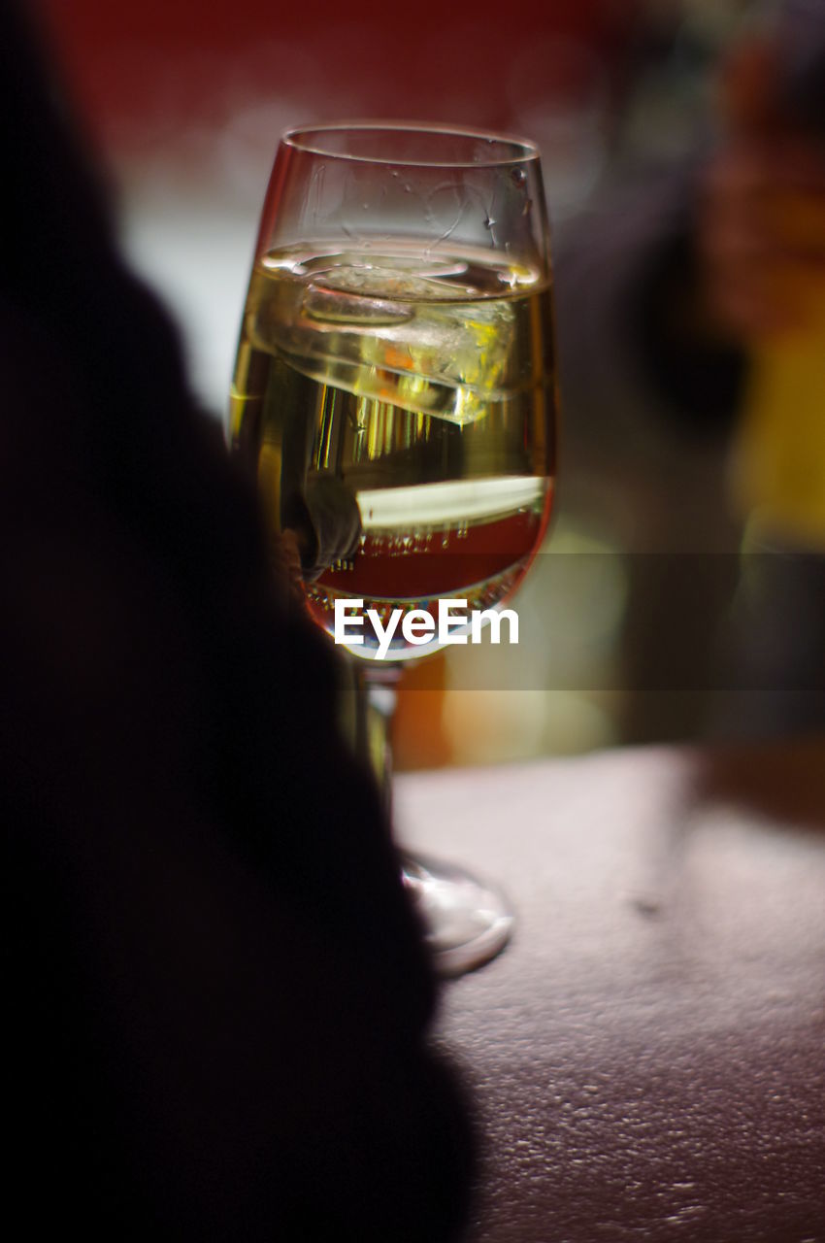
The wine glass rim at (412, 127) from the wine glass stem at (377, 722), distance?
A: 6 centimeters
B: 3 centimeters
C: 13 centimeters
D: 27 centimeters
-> C: 13 centimeters
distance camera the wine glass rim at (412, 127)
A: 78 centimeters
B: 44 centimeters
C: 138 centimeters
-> B: 44 centimeters
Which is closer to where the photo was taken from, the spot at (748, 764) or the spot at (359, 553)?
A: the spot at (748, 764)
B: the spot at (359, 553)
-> B: the spot at (359, 553)
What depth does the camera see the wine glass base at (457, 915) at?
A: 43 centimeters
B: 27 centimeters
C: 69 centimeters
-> A: 43 centimeters
